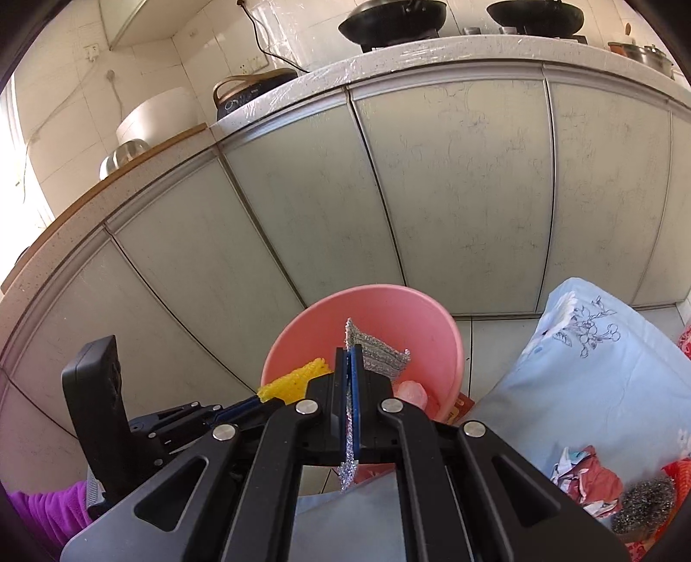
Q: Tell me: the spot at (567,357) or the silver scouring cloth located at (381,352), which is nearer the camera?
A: It looks like the silver scouring cloth located at (381,352) is nearer.
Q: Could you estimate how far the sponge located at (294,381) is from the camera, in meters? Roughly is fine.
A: Close to 0.21 meters.
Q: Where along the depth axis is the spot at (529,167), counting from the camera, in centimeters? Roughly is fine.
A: 41 centimeters from the camera.
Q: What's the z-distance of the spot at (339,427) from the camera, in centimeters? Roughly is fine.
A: About 8 centimeters.
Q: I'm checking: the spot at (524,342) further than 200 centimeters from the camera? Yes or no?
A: no
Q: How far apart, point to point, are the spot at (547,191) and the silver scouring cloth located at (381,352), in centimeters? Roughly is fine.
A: 55 centimeters or so.
